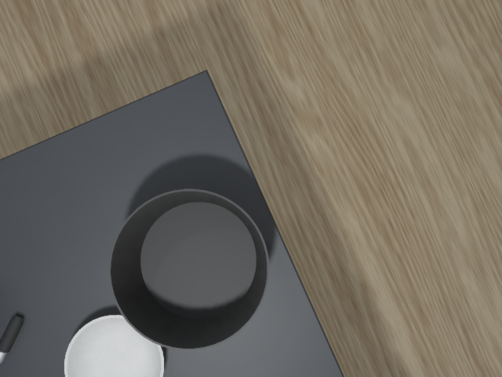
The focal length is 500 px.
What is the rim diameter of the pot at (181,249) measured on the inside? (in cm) 14
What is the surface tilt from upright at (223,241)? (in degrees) 90
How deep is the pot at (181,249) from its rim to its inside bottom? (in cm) 9
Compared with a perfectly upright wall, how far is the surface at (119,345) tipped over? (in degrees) 90
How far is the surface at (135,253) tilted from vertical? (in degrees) 6
